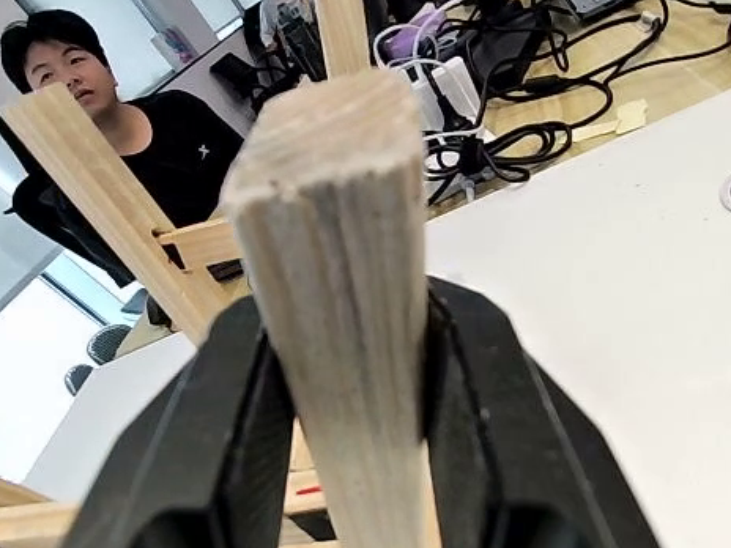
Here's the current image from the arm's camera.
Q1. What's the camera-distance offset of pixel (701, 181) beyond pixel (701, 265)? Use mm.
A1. 42

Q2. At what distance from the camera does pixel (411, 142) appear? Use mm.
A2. 64

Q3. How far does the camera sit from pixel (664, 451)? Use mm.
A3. 214

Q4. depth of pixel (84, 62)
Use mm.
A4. 1002

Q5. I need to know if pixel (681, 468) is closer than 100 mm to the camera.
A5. no

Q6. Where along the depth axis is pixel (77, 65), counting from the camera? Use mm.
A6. 993

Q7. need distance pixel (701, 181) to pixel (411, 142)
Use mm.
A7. 325

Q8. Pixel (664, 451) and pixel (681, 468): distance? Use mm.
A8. 9

